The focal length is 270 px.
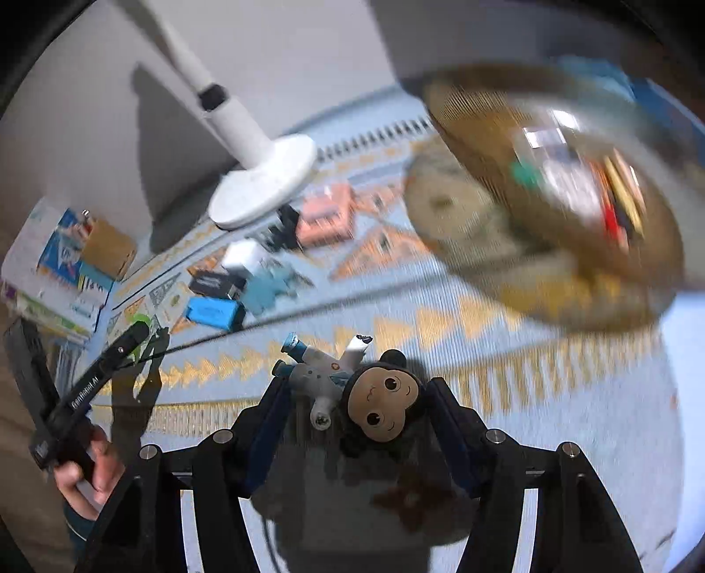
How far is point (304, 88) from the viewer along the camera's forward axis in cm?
26.7

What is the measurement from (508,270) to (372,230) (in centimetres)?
10.5

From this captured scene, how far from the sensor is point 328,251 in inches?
8.22

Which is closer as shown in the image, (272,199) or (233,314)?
(233,314)

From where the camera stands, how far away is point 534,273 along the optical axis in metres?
0.14

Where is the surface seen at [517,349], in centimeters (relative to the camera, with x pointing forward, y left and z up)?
(13.0, -8.9, -2.0)

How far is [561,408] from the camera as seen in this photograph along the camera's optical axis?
107 millimetres

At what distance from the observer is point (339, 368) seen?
0.13 meters

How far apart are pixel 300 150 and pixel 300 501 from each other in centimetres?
33.3

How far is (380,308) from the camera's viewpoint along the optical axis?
172 mm

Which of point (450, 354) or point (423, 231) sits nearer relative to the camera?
point (450, 354)

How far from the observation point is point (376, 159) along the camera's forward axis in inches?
9.42

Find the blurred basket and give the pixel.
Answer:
(560,185)

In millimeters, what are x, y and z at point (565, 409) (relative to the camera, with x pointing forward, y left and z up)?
(106, -111, -52)

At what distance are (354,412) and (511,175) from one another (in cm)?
11.5

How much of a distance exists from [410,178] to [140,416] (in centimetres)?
37.5

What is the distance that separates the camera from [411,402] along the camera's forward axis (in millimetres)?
102

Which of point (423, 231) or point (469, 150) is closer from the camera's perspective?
point (469, 150)
